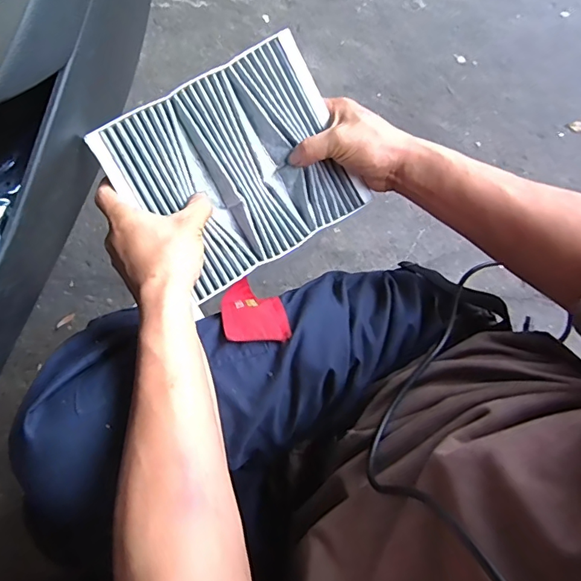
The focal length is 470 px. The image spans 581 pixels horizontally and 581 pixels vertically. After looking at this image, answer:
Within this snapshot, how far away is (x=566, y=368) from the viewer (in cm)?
42.2

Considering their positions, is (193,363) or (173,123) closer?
(193,363)

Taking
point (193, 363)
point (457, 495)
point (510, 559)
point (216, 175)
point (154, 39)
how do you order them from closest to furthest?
1. point (510, 559)
2. point (457, 495)
3. point (193, 363)
4. point (216, 175)
5. point (154, 39)

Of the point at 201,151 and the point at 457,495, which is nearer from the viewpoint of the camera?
the point at 457,495

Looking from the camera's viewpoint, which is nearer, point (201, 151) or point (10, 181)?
point (10, 181)

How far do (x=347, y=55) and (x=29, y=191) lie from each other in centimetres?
101.8

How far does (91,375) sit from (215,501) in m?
0.161

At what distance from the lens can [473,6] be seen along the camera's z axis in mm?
1280

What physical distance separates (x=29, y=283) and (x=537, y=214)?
0.472 metres

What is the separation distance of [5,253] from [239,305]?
224 millimetres

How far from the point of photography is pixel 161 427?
0.334 meters

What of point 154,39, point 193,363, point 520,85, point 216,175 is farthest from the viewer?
point 520,85

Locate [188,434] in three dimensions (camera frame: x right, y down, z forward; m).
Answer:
(-0.074, 0.100, 0.339)

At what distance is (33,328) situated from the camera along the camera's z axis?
34.13 inches

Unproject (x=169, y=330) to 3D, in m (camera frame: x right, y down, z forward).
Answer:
(-0.098, 0.031, 0.369)

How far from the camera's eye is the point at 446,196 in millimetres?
456

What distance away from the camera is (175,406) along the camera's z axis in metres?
0.345

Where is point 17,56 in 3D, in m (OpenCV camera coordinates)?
(-0.190, -0.163, 0.284)

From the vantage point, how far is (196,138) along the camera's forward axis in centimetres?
46.3

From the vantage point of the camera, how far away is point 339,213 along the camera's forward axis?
50.7cm

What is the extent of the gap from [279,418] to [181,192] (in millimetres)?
240

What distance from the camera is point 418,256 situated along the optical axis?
1025mm

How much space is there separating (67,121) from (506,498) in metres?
0.428
